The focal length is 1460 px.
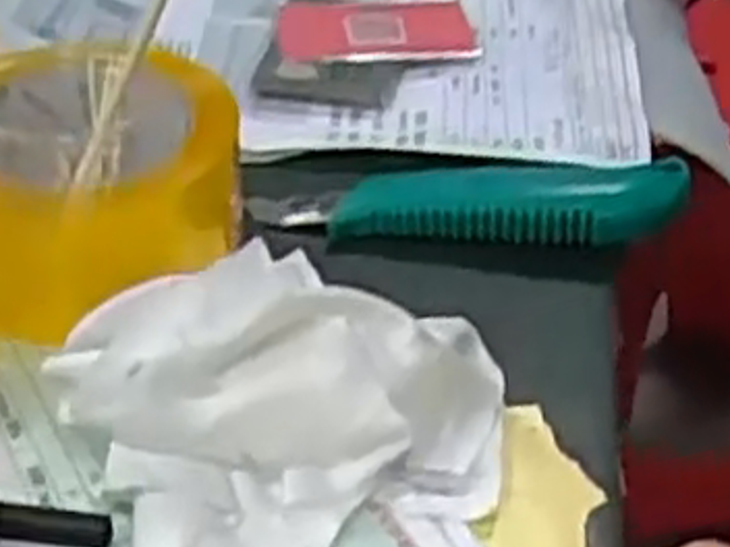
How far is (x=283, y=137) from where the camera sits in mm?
584

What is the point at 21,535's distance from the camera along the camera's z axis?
408mm

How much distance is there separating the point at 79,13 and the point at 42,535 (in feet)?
0.871

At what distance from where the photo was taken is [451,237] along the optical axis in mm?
532

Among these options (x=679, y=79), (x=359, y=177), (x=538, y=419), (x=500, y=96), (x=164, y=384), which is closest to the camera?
(x=164, y=384)

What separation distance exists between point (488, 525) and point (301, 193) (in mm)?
181

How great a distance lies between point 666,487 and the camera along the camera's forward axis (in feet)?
4.068

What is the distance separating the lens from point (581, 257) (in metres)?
0.522

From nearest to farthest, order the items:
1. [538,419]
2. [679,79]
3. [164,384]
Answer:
[164,384] < [538,419] < [679,79]

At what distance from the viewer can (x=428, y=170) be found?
0.541 metres

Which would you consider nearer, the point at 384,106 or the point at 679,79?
the point at 384,106

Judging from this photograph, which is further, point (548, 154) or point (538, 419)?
point (548, 154)

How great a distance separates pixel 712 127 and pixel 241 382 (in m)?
0.464

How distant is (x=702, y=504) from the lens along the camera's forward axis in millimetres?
1262

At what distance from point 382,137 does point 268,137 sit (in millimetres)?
46

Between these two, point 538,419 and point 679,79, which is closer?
point 538,419

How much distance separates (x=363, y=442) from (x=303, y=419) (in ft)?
0.063

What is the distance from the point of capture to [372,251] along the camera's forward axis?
1.727 feet

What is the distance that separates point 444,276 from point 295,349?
11.2 centimetres

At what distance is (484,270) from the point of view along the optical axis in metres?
0.518

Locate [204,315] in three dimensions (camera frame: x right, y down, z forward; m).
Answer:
(-0.045, 0.012, 0.403)

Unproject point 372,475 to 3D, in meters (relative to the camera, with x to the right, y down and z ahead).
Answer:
(0.002, 0.059, 0.424)

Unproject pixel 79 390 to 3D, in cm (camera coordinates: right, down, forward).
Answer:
(-8.1, 3.3, 41.1)
